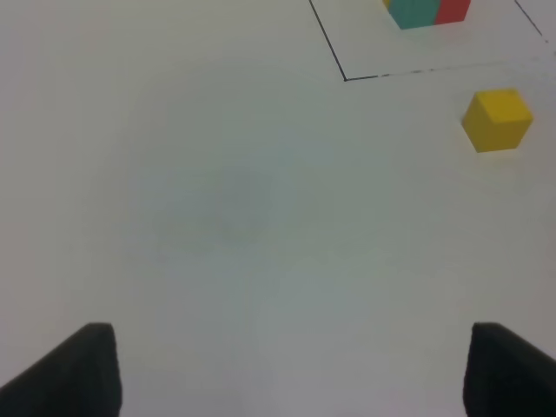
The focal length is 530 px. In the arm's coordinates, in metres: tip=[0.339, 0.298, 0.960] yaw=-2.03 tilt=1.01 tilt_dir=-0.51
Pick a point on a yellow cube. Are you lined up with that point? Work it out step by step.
Yellow cube: pixel (499, 117)
Spot straight below the gripper: below the picture
Offset right in the picture ≈ 0.203 m
Offset up in the picture ≈ 0.280 m
Picture right, in the arm's axes = (cos(yaw), sin(yaw)) = (cos(-2.03), sin(-2.03)) = (-0.443, -0.896)
Picture up, in the arm's axes = (-sin(yaw), cos(yaw)) = (0.896, -0.443)
Move = offset right × picture right + offset up × picture up = 0.203 × (-0.443, -0.896) + 0.280 × (0.896, -0.443) = (0.161, -0.306) m
Goal = tip + move = (0.339, 0.298) + (0.161, -0.306) = (0.500, -0.008) m
Length of the move = √(0.161² + (-0.306)²) = 0.346 m
Lined up (within 0.02 m)? 0.346 ≥ 0.02, so no
